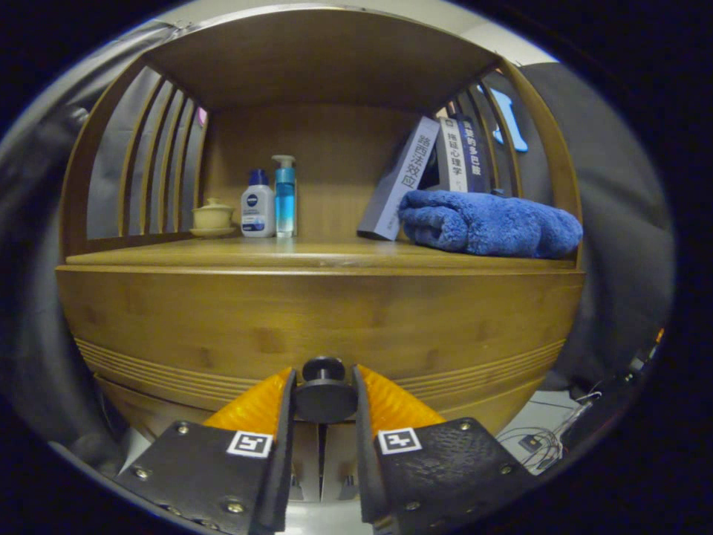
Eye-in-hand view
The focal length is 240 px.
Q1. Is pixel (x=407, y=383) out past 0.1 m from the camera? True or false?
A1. true

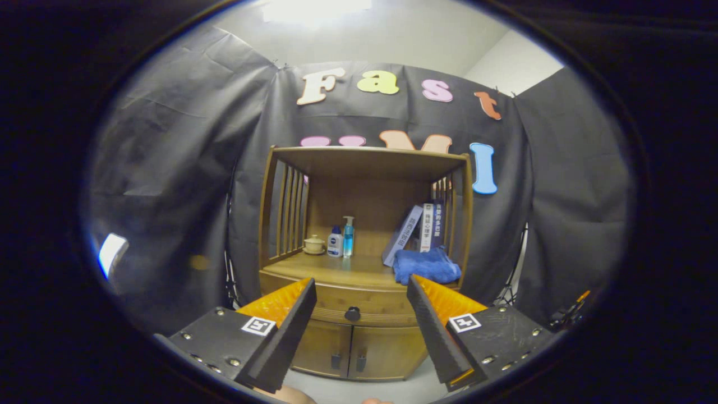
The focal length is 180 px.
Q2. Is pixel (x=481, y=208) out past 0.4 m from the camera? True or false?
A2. true

